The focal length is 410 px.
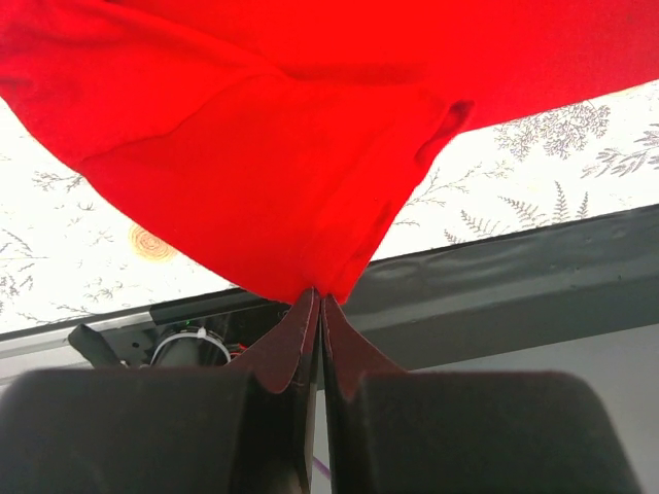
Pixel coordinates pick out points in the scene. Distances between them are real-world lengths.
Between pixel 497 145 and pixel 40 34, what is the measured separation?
0.304 metres

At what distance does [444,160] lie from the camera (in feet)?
0.961

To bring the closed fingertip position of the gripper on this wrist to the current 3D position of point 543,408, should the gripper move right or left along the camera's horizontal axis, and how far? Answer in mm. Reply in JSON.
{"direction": "right", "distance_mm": 18}

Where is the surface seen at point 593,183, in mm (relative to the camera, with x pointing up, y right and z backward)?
(51, 207, -303)

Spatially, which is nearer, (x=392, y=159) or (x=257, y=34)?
(x=257, y=34)

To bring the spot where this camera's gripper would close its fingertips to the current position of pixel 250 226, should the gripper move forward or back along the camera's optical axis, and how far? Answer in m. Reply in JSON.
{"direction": "forward", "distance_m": 0.147}

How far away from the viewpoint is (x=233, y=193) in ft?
0.940

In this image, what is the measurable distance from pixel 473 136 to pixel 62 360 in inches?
15.80

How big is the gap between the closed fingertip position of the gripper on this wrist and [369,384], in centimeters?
11.8

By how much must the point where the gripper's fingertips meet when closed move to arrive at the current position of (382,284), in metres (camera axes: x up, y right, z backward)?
(-0.010, 0.053, -0.191)

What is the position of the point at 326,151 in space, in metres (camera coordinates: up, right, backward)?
(0.069, 0.004, -0.282)

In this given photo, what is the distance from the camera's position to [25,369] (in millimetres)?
374

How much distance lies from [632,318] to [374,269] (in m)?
0.246

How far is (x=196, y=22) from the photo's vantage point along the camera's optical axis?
0.814 ft

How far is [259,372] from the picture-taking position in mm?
75

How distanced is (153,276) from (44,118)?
0.135 m

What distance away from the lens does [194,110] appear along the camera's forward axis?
0.267 metres

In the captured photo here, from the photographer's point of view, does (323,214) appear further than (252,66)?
Yes

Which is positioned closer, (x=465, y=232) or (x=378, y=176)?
(x=378, y=176)

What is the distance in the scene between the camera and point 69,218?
1.007ft

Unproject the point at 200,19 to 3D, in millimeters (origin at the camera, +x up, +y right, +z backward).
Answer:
(144, -75, -248)

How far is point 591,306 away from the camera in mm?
355

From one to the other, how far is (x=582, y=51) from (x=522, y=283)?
178mm

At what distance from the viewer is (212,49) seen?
0.255 meters

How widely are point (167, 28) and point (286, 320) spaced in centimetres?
22.5

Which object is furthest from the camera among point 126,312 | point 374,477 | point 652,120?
point 126,312

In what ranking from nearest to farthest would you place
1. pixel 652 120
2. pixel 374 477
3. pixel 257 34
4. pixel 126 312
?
pixel 374 477 < pixel 257 34 < pixel 652 120 < pixel 126 312
